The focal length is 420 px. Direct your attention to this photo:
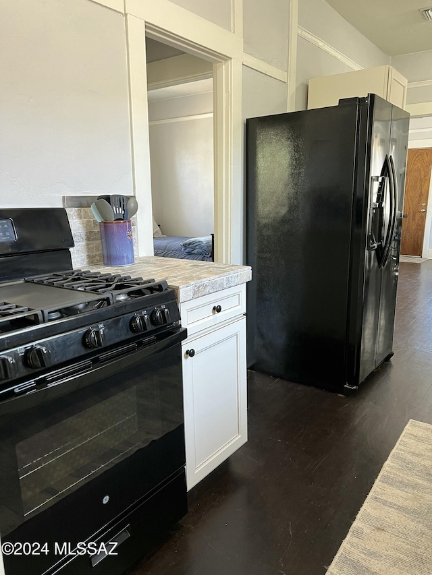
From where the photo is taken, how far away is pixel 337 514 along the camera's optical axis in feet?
5.55

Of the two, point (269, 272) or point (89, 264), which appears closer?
point (89, 264)

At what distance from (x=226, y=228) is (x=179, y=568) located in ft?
6.47

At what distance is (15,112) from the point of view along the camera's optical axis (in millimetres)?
1612

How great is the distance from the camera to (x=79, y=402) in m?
1.16

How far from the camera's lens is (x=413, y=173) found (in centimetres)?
784

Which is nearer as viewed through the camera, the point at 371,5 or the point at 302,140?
the point at 302,140

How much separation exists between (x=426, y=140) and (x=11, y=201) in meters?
7.88

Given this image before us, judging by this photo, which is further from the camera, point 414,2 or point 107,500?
point 414,2

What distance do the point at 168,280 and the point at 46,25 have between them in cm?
113

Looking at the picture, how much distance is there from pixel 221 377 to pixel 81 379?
0.79 metres

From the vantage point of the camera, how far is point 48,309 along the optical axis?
1.15 m

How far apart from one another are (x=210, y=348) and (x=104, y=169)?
38.6 inches

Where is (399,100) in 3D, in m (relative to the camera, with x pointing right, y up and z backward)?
(1.57, 1.60, -3.60)

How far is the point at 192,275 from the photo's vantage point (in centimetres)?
171

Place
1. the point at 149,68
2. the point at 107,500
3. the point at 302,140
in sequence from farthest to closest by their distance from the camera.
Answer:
the point at 149,68, the point at 302,140, the point at 107,500

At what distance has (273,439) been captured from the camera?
7.29 ft

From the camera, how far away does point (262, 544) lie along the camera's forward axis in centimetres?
155

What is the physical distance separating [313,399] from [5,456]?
2.02m

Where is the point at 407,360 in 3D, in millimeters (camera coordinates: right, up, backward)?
(1480, -564, -3260)

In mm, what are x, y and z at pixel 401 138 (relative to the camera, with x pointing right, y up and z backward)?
(1256, 1007, -2846)

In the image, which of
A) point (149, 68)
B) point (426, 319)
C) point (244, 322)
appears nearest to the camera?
point (244, 322)

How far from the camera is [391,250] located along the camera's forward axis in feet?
9.61
